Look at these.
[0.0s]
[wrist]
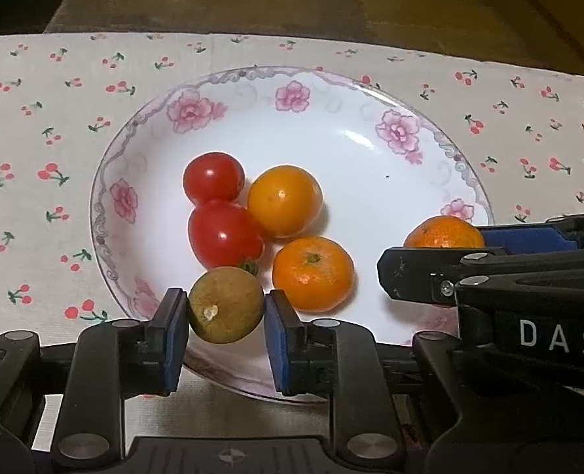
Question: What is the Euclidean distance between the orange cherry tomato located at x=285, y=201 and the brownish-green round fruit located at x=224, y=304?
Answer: About 7.8 cm apart.

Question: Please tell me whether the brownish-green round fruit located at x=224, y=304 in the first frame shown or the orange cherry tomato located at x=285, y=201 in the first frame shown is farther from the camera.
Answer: the orange cherry tomato

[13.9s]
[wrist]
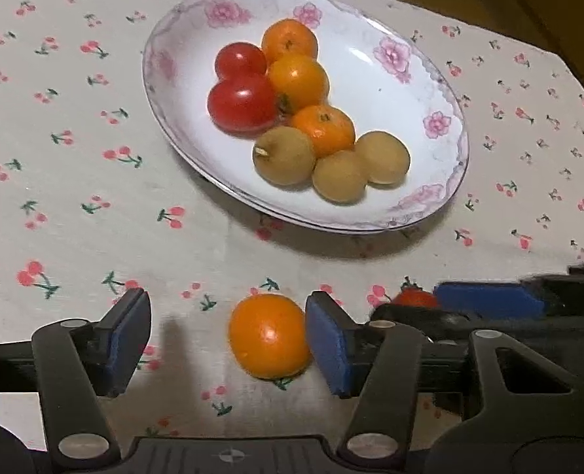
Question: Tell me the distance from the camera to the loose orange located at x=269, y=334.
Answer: Close to 18.5 cm.

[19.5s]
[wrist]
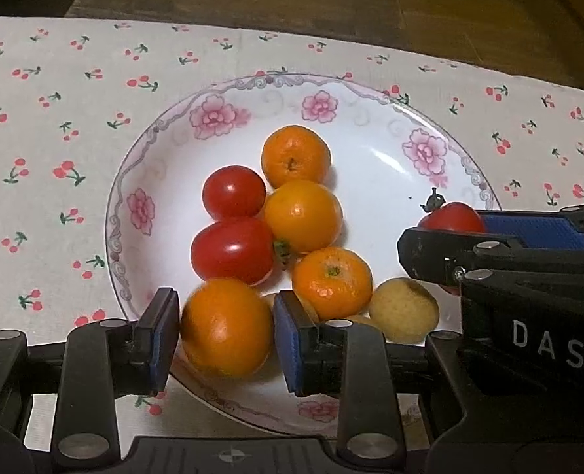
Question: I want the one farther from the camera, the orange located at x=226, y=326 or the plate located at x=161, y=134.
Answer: The plate is further.

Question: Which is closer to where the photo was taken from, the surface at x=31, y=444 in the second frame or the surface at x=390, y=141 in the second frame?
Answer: Pretty sure it's the surface at x=31, y=444 in the second frame.

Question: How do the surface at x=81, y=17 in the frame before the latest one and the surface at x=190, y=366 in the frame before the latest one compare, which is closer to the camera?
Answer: That's the surface at x=190, y=366 in the frame before the latest one.

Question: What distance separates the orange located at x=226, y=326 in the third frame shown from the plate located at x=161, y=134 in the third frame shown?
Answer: About 11.8 cm apart.

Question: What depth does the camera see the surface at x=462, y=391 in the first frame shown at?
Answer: I'd estimate 7.7 cm.

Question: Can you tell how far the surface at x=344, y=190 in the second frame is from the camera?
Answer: The surface at x=344, y=190 in the second frame sits about 23.8 cm away.

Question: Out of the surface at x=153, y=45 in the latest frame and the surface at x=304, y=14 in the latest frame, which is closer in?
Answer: The nearer one is the surface at x=153, y=45 in the latest frame.

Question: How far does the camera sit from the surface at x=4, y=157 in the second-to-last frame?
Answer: It's roughly 21.0 cm from the lens.

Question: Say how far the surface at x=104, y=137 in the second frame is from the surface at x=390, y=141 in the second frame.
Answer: Roughly 14.8 cm in a straight line.

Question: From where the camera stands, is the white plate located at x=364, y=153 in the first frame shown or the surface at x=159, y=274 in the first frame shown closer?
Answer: The closer one is the surface at x=159, y=274 in the first frame shown.

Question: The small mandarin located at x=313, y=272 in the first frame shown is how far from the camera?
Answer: Roughly 20.2 cm.

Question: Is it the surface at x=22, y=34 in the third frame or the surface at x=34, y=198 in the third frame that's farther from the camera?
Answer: Probably the surface at x=22, y=34 in the third frame.

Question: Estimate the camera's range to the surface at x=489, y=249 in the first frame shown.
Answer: Approximately 14.3 cm.

